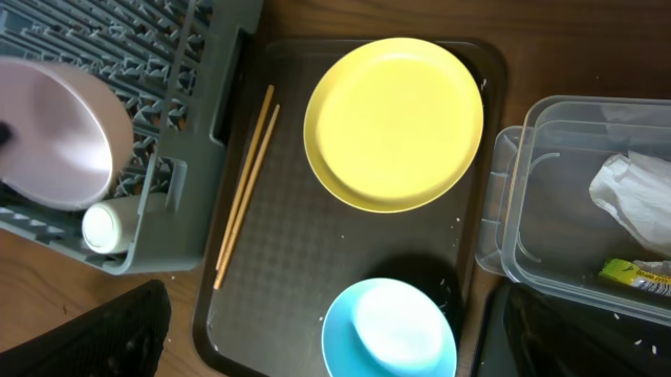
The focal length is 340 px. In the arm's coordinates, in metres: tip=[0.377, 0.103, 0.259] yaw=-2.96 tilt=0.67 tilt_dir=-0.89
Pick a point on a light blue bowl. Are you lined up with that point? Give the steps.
Light blue bowl: pixel (350, 361)
Where the gripper would land, going straight down: (427, 260)
Error right in the image: about -0.075 m
Error up in the image: about -0.100 m
Image right, in the arm's axes = (cos(yaw), sin(yaw)) = (cos(-2.96), sin(-2.96)) = (-0.984, -0.181)
Image up, in the arm's axes = (-sin(yaw), cos(yaw)) = (0.181, -0.984)
Move = error right * image right + error up * image up = -0.075 * (-0.984, -0.181) + (-0.100) * (0.181, -0.984) = (0.056, 0.112) m
Target = tip + move = (0.377, 0.103) + (0.056, 0.112) = (0.433, 0.215) m
Distance to move = sqrt(0.056^2 + 0.112^2) = 0.125 m
Lined up (within 0.02 m)? 0.125 >= 0.02, so no
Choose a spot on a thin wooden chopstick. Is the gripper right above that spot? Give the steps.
Thin wooden chopstick: pixel (274, 118)
Where the gripper would land, going straight down: (427, 260)
Error right in the image: about -0.176 m
Error up in the image: about 0.166 m
Image right, in the arm's axes = (cos(yaw), sin(yaw)) = (cos(-2.96), sin(-2.96)) = (-0.984, -0.181)
Image up, in the arm's axes = (-sin(yaw), cos(yaw)) = (0.181, -0.984)
Move = error right * image right + error up * image up = -0.176 * (-0.984, -0.181) + 0.166 * (0.181, -0.984) = (0.203, -0.131) m
Target = tip + move = (0.377, 0.103) + (0.203, -0.131) = (0.580, -0.028) m
Distance to move = sqrt(0.203^2 + (-0.131)^2) = 0.242 m
Lined up (within 0.02 m)? 0.242 >= 0.02, so no
